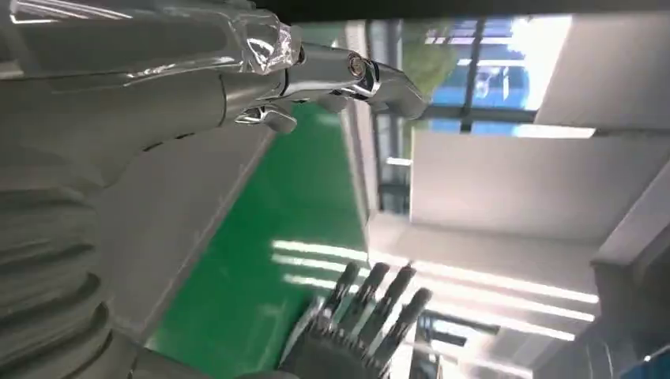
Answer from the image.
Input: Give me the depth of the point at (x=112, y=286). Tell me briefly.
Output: 23.7 cm or so.
